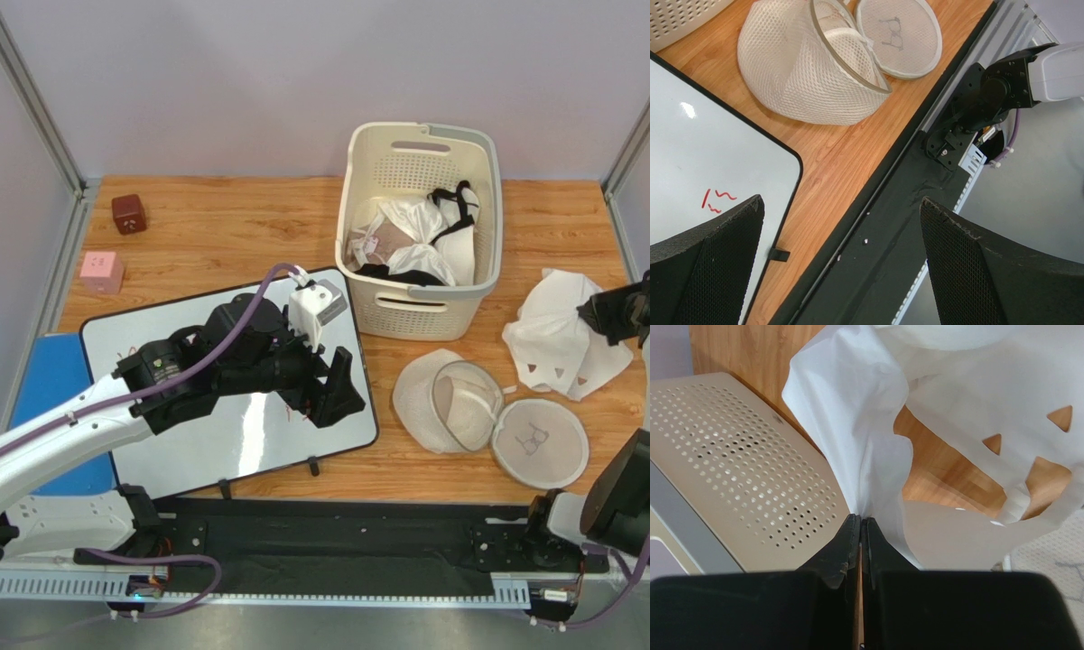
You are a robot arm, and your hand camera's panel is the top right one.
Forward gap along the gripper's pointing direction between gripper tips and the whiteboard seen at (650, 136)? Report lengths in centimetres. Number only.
7.8
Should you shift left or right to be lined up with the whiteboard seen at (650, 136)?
left
